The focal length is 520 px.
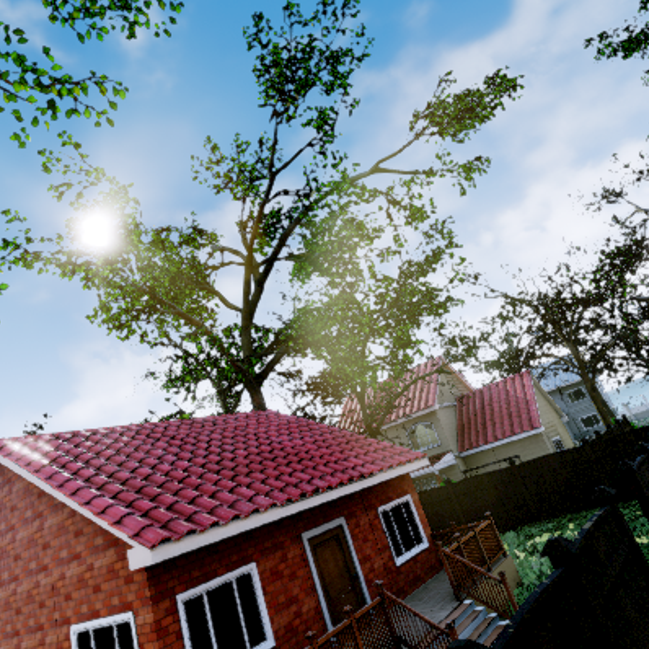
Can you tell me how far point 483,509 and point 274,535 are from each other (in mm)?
15384

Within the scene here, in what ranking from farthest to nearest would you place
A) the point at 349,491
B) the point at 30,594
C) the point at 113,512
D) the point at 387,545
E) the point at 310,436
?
the point at 310,436 → the point at 387,545 → the point at 349,491 → the point at 30,594 → the point at 113,512

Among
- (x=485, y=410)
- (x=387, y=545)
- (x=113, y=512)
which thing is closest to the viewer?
(x=113, y=512)

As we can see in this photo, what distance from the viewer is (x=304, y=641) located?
11.3 meters

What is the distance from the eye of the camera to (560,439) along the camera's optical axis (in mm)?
35117

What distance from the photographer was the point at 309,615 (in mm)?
11639

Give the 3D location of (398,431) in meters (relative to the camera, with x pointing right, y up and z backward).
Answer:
(4.63, -6.75, -36.29)

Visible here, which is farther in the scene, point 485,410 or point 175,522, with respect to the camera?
point 485,410

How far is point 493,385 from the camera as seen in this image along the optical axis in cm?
3689

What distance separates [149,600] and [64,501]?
2.61m

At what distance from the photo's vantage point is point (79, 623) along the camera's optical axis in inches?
392

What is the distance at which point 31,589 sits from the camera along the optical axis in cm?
1102

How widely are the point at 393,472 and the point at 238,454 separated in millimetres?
4377

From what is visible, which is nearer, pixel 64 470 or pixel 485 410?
pixel 64 470

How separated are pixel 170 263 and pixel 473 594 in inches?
785

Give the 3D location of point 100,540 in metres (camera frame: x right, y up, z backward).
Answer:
(-4.16, -3.90, -9.81)

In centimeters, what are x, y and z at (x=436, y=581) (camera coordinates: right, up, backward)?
(283, -667, -1531)

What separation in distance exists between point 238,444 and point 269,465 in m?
1.73

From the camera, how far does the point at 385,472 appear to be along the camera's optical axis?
1510cm

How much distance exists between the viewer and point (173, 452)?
1340cm

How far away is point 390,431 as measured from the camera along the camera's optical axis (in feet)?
120

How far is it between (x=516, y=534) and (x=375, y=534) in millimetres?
10425

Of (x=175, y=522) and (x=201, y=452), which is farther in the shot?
(x=201, y=452)
